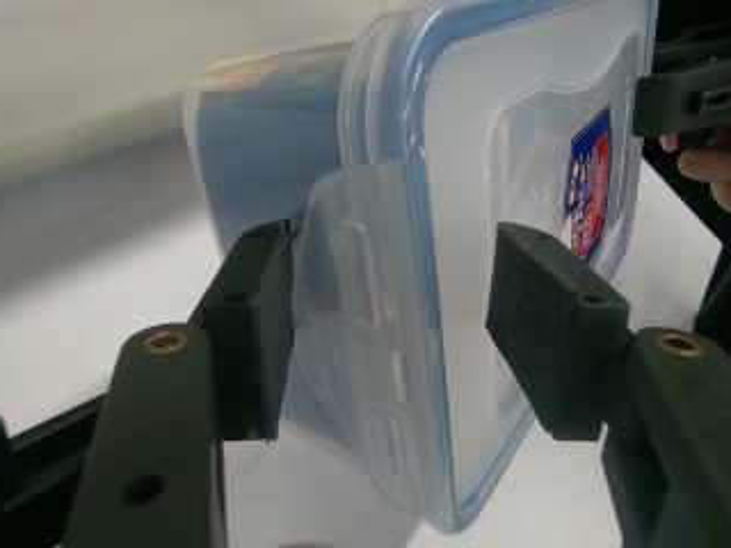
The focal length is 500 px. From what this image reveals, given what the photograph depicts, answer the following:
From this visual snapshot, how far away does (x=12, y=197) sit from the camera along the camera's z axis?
18.5 cm

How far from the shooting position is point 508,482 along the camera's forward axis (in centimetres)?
23.9

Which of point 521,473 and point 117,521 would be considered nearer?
point 117,521

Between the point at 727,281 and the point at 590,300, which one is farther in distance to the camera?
the point at 727,281

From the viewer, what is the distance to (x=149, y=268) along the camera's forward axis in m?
0.199

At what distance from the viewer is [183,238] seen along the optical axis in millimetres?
212

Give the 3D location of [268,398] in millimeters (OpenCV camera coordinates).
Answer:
(-16, 20, 81)

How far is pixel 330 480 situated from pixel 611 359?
146 millimetres

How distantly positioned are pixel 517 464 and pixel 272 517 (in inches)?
5.06

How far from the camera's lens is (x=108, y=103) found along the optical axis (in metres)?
0.217

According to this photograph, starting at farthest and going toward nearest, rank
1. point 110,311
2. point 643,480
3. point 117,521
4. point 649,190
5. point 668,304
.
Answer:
point 649,190 > point 668,304 > point 110,311 > point 643,480 > point 117,521

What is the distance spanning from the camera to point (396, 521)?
20.2 centimetres

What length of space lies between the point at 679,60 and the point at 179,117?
0.245 meters

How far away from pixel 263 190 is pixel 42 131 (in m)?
0.139

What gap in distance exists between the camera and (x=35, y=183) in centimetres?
19.2

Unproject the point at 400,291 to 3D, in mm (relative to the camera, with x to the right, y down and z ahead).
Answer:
(7, 3, 97)

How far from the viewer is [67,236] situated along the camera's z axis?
189mm
